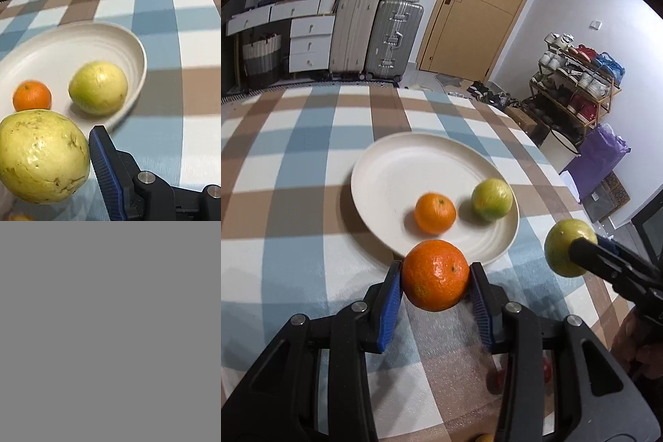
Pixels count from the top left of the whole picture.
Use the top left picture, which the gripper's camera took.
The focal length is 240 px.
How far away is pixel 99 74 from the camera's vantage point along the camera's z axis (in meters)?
0.206

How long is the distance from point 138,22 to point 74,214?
0.873 feet

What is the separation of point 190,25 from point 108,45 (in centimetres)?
11.7

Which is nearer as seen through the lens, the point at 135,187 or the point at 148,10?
the point at 135,187

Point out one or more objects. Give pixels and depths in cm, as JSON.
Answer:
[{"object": "plate", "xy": [69, 44], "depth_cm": 31.6}, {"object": "large yellow guava", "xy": [41, 162], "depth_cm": 10.2}]

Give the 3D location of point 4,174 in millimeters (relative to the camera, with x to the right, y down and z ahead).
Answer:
(-48, 32, 105)

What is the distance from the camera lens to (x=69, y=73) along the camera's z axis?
0.934 ft

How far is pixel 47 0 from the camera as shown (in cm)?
47.1

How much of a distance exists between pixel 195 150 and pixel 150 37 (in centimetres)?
16.6

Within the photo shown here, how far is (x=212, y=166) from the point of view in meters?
0.180

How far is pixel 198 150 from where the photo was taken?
0.192m

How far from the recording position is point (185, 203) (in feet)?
0.267

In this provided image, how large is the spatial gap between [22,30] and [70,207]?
0.342m

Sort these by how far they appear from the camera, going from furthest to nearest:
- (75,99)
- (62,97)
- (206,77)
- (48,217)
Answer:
(62,97), (206,77), (75,99), (48,217)

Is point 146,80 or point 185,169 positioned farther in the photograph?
point 146,80

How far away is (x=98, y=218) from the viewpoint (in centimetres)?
17.4

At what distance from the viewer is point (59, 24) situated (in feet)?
1.259

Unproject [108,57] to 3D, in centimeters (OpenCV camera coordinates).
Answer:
(-0.1, -6.2, 28.4)
